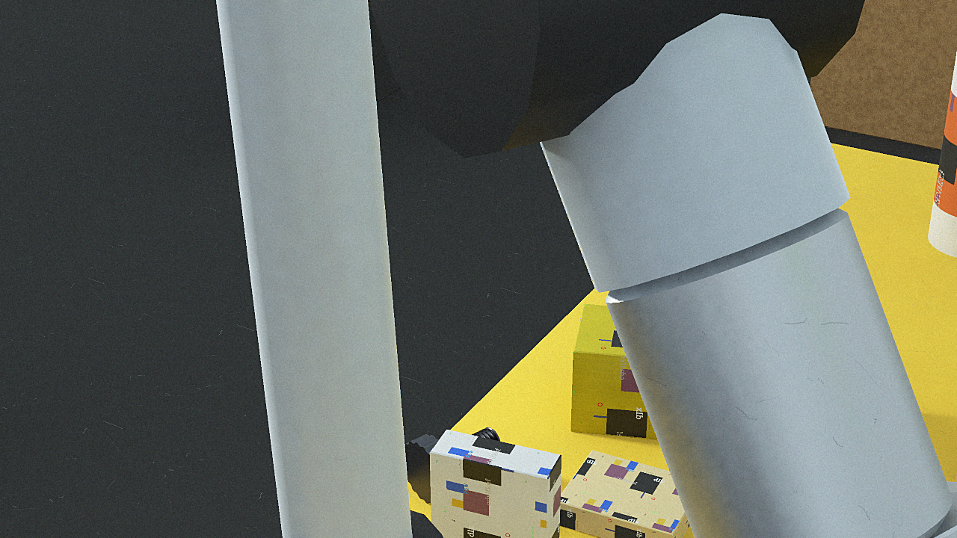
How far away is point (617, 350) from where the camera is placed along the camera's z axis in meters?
1.122

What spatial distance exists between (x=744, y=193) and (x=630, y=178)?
0.023m

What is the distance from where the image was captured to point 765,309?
31.0cm

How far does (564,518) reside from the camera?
1.051m

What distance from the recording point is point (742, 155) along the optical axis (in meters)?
0.308

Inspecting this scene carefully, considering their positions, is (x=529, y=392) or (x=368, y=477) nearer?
(x=368, y=477)

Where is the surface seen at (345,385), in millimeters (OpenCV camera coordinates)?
(-56, 49, 636)

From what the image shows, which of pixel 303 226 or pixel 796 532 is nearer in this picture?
pixel 796 532

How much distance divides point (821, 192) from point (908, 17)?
10.615ft

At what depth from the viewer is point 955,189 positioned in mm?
1374

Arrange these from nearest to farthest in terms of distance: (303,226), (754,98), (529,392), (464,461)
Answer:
(754,98) → (303,226) → (464,461) → (529,392)

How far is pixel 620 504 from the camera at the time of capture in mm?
1044

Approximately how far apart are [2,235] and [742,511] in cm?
299.0

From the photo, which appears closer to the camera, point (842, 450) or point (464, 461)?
point (842, 450)

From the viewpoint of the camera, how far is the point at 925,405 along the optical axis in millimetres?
1186

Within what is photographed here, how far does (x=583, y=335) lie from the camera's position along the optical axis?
44.89 inches

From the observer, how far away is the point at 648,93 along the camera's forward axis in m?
0.307

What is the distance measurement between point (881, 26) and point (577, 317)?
7.685 ft

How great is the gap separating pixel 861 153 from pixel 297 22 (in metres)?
1.136

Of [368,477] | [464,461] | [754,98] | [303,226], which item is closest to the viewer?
[754,98]

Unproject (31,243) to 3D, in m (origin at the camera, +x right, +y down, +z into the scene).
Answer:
(-0.911, -0.052, 3.089)

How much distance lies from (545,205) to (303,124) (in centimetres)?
265.6

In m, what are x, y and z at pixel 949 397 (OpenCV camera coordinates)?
(0.371, 0.101, 1.196)
